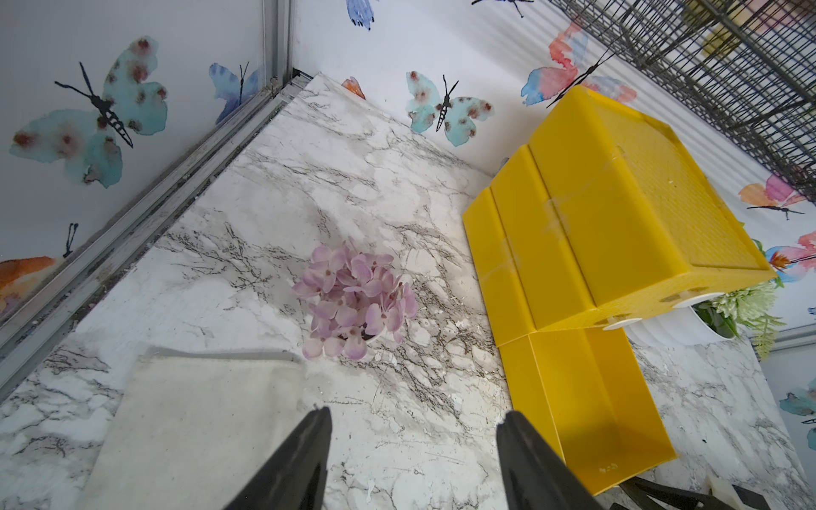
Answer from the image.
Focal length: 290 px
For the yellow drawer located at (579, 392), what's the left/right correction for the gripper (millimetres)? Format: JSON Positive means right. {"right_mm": 233}
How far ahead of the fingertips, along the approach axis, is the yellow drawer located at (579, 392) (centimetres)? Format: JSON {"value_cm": 21.5}
